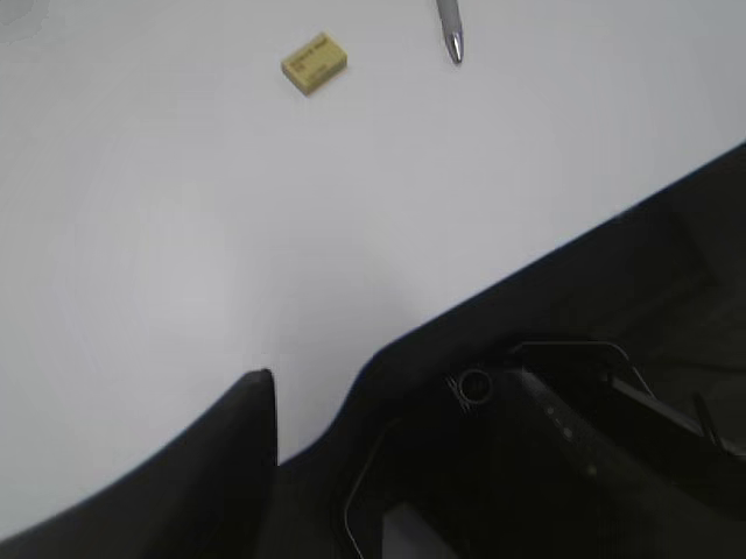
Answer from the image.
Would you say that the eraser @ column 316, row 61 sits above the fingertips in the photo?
Yes.
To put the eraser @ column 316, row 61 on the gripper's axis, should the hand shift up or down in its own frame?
Move up.
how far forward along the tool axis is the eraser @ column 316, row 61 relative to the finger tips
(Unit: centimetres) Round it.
24 centimetres or so.
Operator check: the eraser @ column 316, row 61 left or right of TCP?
The eraser @ column 316, row 61? left.
